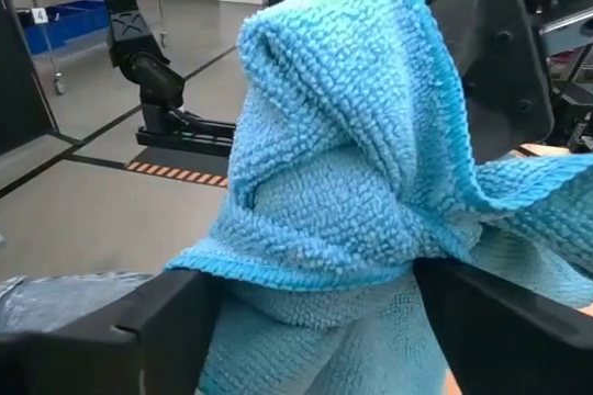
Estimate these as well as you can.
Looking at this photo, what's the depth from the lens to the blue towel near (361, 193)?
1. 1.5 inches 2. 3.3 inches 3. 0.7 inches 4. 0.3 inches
2
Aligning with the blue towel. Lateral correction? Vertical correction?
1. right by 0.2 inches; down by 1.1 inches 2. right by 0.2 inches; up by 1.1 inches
2
